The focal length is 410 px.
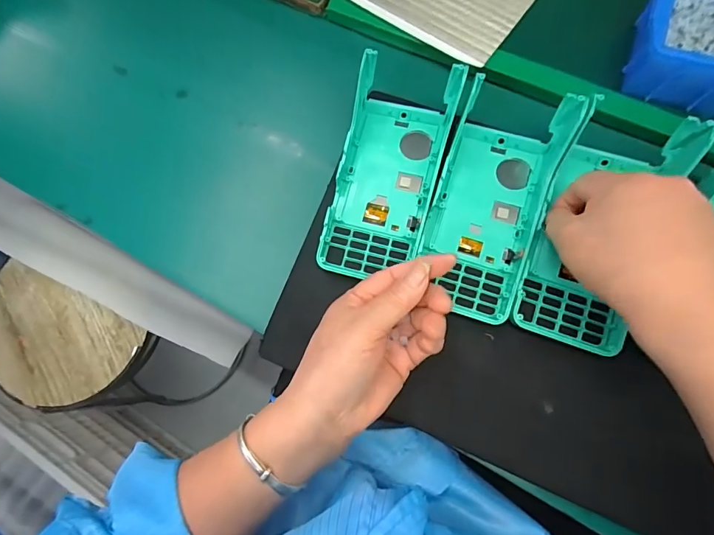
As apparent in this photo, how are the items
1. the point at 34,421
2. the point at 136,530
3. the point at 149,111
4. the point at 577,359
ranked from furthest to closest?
the point at 34,421 → the point at 149,111 → the point at 577,359 → the point at 136,530

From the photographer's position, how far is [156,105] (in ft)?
1.703

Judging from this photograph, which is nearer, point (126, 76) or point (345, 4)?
point (345, 4)

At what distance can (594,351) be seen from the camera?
304 mm

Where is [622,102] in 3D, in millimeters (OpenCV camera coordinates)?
(206, -130, 350)

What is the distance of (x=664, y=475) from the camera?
27.9cm

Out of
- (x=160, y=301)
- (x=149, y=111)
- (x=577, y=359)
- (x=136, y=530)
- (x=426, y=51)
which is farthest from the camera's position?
(x=160, y=301)

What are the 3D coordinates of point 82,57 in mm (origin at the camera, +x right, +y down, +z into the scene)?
(-321, -246, 448)

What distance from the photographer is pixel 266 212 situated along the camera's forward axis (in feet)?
2.171

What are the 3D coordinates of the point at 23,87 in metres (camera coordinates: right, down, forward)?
(-0.372, -0.201, 0.420)

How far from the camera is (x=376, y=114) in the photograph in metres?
0.356

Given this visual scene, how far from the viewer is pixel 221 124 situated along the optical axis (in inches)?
23.06

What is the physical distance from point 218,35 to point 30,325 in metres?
0.521

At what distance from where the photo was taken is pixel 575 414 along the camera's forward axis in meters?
0.305

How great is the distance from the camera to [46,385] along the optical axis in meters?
0.569

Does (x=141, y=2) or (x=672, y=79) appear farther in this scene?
(x=141, y=2)

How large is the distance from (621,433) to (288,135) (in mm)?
541

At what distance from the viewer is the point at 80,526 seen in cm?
24.7

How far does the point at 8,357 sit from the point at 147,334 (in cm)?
22.9

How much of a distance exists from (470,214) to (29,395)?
659mm

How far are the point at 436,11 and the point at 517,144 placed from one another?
150 millimetres

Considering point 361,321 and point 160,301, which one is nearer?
point 361,321

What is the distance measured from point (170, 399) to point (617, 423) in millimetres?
957
